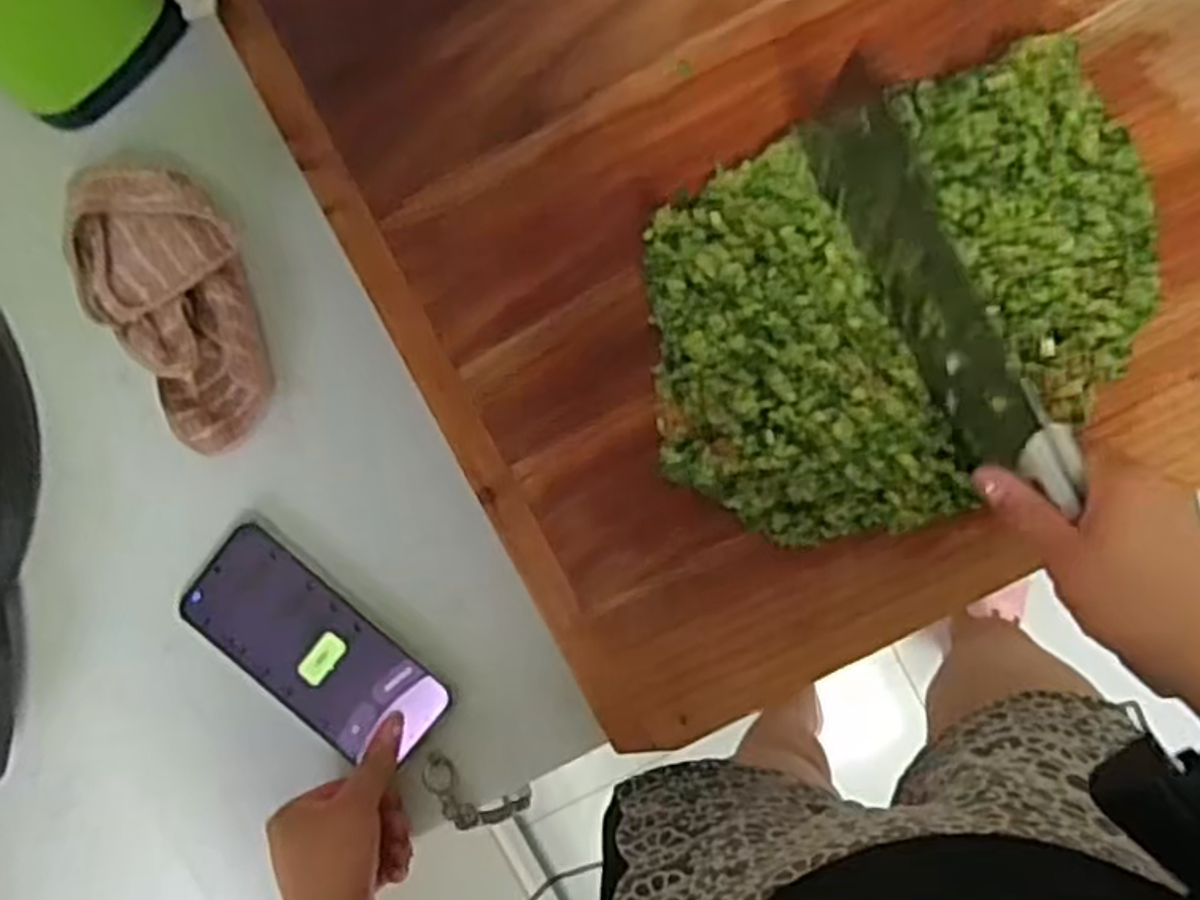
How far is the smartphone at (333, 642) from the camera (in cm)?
57.4
